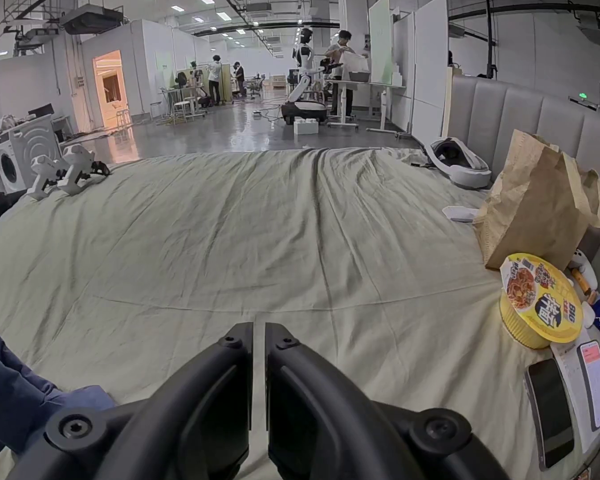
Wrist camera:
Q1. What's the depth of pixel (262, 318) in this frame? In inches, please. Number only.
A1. 12.8

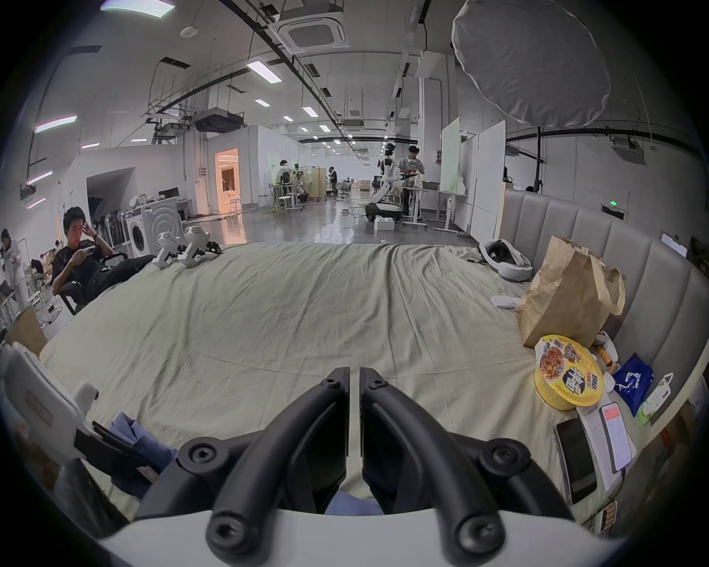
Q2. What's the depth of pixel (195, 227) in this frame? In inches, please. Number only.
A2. 30.5

